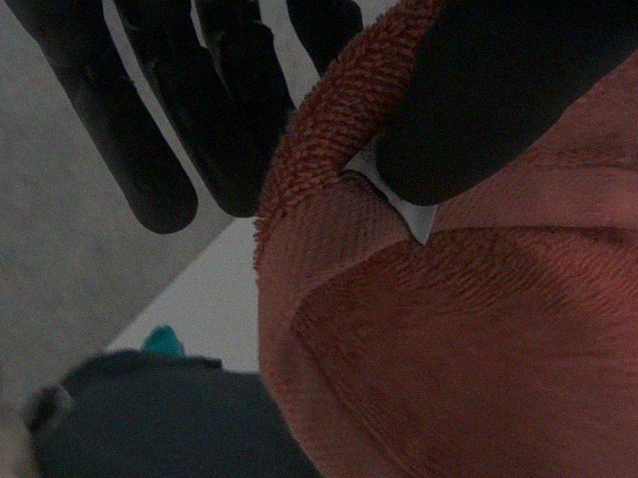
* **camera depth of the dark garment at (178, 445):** 26.3 cm.
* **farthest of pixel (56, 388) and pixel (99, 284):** Pixel (99, 284).
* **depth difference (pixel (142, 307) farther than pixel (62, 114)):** 8.9 cm.
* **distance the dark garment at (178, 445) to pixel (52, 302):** 43.8 cm.
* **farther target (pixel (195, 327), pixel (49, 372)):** Pixel (49, 372).
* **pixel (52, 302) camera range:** 61.6 cm.
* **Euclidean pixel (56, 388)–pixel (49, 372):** 34.5 cm.
